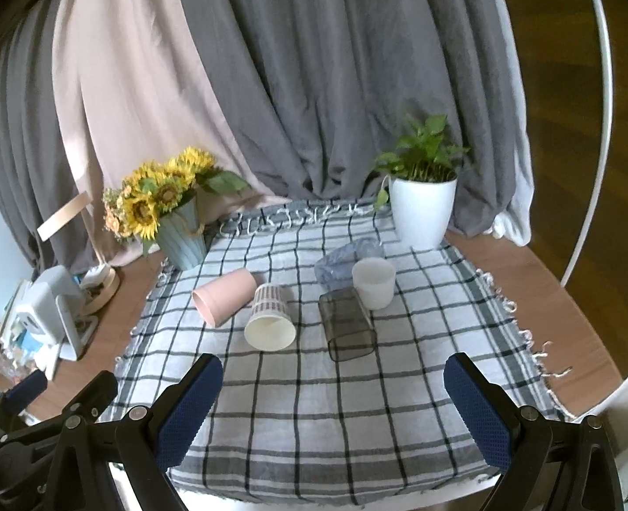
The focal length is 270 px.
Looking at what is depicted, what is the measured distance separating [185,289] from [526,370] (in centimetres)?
65.0

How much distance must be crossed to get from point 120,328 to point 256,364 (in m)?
0.38

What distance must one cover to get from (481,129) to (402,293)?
355 mm

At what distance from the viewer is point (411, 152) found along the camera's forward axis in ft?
1.48

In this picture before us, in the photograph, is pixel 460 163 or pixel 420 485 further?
pixel 460 163

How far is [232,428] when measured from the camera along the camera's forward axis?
0.927ft

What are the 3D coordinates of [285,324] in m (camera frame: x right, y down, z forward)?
(-0.041, 0.096, 0.364)

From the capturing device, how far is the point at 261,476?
0.23 metres

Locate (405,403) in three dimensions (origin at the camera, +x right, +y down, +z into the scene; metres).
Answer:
(0.110, 0.179, 0.276)

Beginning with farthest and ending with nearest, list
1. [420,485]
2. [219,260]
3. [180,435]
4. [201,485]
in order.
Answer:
[219,260] > [201,485] > [420,485] > [180,435]

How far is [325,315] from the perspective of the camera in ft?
1.22

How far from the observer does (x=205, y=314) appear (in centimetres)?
43.9

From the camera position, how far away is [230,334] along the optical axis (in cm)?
42.0

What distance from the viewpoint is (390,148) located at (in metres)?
0.59

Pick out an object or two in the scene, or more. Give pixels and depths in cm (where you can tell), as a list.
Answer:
- pink cup (225, 295): 42.6 cm
- white cup (374, 282): 38.7 cm
- bluish clear cup (347, 256)
- dark clear tumbler (348, 325)
- white pot (422, 209): 46.6 cm
- checked tablecloth (312, 398): 30.7 cm

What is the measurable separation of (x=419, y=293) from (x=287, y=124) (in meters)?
0.45

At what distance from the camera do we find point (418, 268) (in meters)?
0.48

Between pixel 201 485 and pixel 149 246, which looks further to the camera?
pixel 149 246
